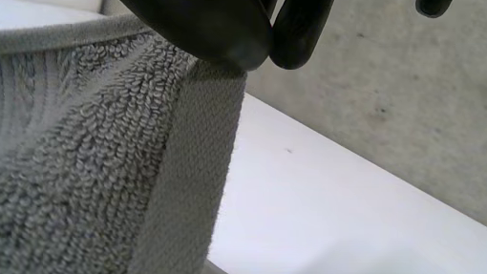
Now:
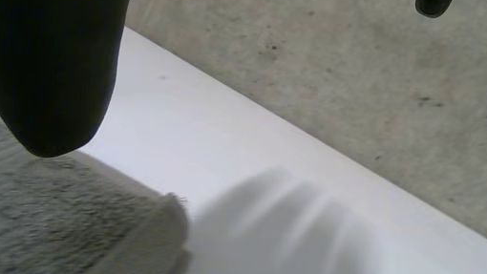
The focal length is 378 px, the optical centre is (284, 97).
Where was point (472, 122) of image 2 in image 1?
out of view
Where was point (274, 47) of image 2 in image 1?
[383, 109]
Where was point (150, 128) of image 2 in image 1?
[287, 207]
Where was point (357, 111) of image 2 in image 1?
[470, 169]
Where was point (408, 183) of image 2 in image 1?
out of view
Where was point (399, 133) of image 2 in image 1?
out of view
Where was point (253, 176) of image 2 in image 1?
[375, 246]
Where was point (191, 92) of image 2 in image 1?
[313, 160]
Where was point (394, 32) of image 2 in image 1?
out of view
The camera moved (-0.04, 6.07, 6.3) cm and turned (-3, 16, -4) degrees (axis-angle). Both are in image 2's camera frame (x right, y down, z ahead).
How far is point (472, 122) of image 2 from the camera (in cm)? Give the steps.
Same point in image 1: out of view, so can't triangulate
Depth ~ 43.3 cm
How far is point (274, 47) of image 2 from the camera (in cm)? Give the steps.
Same point in image 1: (383, 109)
Lens distortion: small
With the camera's turn undone = (383, 109) rotated by (3, -16, 4) degrees = (275, 92)
Disparity in y = 92 - 47 = 45 px
Pixels from centre = 92 - 97 = -5 px
Depth = (focal length * move down - pixels from centre * move ahead) / disparity = (378 * 6.07 - (-5) * 6.3) / 45 = (2294.46 - (-31.5)) / 45 = 2325.96 / 45 = 51.7 cm
